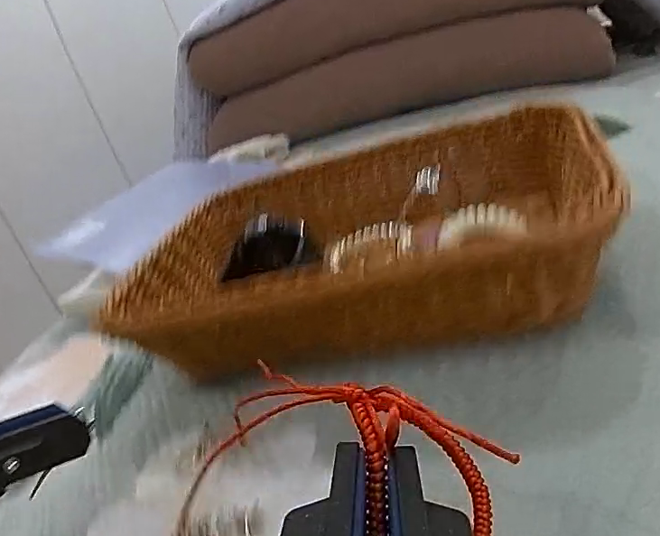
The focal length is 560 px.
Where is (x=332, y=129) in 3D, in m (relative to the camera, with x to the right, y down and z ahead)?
(0.002, -0.198, 0.779)

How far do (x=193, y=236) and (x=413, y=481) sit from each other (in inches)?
12.81

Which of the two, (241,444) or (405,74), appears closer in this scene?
(241,444)

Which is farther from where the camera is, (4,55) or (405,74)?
(4,55)

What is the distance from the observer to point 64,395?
384mm

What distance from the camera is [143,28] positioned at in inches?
63.03

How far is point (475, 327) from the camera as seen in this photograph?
0.796 feet

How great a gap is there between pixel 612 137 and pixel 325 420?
0.349 meters

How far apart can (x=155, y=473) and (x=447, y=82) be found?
0.599 metres

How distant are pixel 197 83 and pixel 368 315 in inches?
27.55

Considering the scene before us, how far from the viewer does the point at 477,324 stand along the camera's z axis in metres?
0.241

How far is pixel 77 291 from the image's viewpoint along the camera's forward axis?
1.895ft

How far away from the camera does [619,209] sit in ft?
0.618

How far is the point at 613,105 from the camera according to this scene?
1.634 feet

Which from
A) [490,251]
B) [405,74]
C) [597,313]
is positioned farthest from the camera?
[405,74]

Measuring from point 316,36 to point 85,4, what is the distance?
3.555 feet

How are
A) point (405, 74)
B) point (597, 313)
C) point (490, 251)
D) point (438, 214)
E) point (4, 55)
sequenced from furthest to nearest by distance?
point (4, 55)
point (405, 74)
point (438, 214)
point (597, 313)
point (490, 251)

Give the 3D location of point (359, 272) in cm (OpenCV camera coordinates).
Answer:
(1.2, 0.2, 22.3)

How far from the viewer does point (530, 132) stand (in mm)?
337

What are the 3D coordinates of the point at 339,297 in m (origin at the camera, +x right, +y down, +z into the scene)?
(0.004, 0.012, 0.227)

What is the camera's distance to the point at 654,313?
0.724 ft

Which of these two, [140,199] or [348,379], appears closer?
[348,379]

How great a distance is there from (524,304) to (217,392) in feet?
0.578
